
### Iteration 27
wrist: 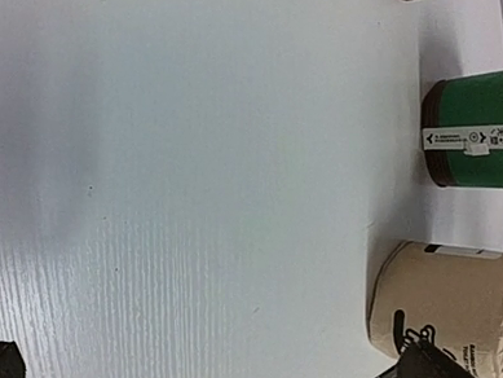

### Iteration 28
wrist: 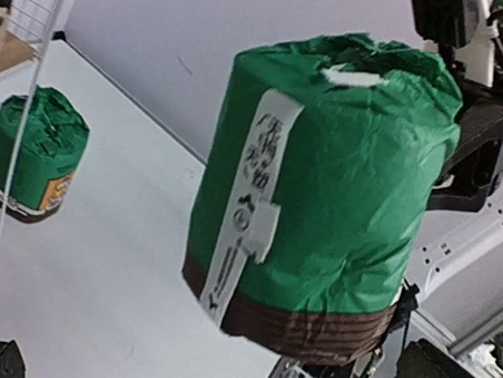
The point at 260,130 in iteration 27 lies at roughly 259mm from the camera.
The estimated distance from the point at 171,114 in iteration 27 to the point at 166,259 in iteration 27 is 75mm.
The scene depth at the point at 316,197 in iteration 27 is 295mm.
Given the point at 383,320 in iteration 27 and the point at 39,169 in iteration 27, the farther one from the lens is the point at 383,320 in iteration 27.
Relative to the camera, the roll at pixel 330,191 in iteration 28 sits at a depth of 154mm.
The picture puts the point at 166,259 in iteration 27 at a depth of 224mm.
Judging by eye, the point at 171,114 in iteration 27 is 219mm from the camera.
